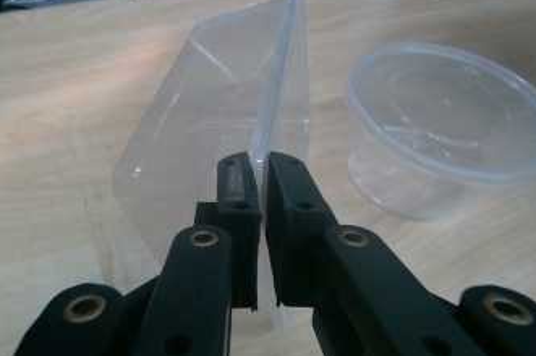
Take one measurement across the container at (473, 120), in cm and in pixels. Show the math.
Physical span ≈ 10.6 cm
Edges: (452, 48), (459, 204)
Span in the image = √((459 − 452)² + (204 − 48)²) = 156 px
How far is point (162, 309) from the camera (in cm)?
5.4
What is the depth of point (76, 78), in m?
0.310
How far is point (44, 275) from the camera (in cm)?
19.9
